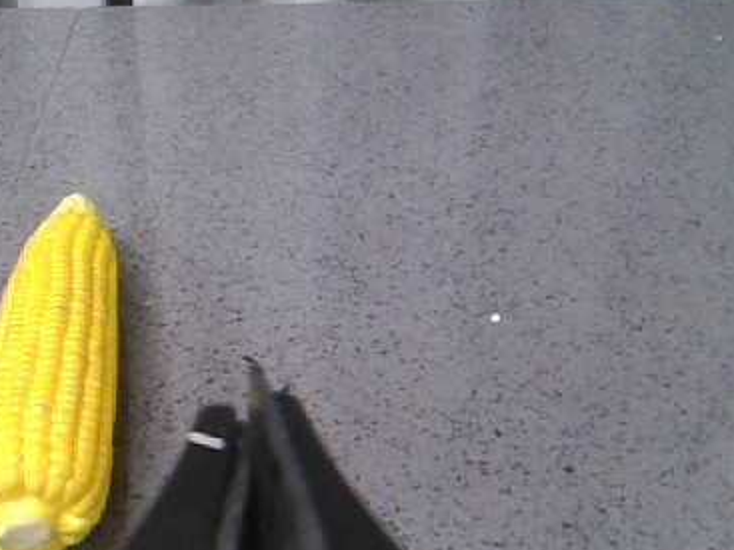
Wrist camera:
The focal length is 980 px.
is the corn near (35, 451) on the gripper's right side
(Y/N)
N
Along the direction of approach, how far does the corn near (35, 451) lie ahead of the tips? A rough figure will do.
0.16 meters
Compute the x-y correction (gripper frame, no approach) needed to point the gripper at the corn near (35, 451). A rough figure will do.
0.07 meters to the left, 0.11 meters down
